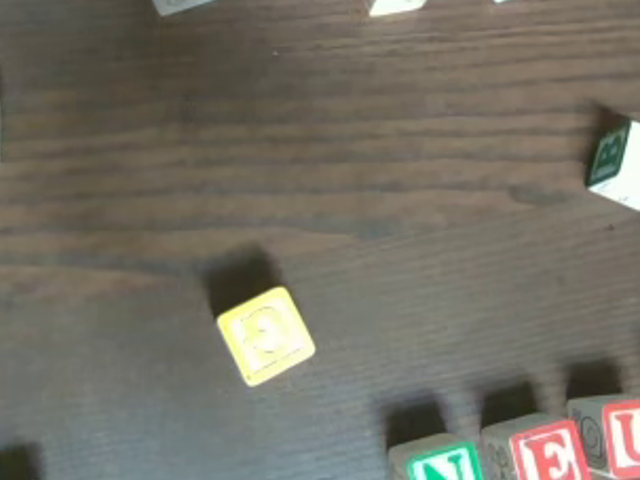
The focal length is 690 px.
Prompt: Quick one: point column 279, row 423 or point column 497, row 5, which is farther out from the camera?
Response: I'd go with point column 497, row 5.

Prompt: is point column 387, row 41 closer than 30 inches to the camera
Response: Yes

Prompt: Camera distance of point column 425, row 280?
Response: 12.6 inches, roughly.

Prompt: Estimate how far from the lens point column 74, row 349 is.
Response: 11.4 inches, roughly.

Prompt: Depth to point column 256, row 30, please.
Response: Close to 12.8 inches.

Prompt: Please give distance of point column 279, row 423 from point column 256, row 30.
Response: Straight line: 7.1 inches.

